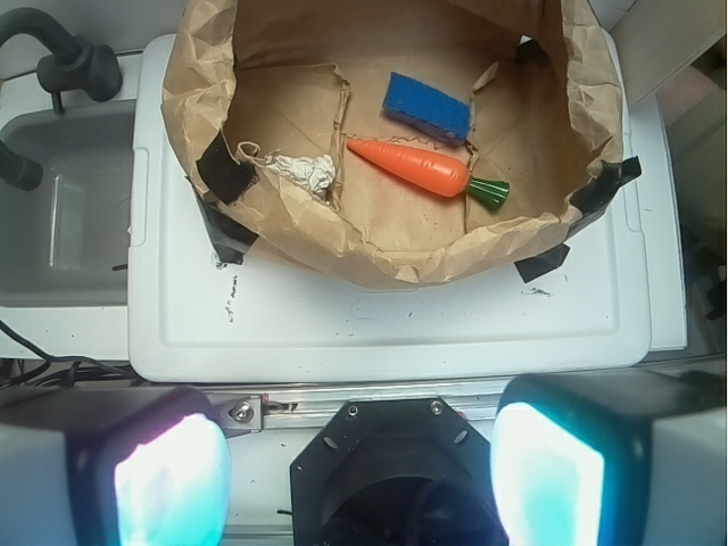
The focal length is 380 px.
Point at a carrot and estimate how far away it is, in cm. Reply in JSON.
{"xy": [438, 173], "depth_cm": 27.5}
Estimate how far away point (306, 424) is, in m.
0.290
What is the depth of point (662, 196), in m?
0.295
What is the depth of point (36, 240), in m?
0.324
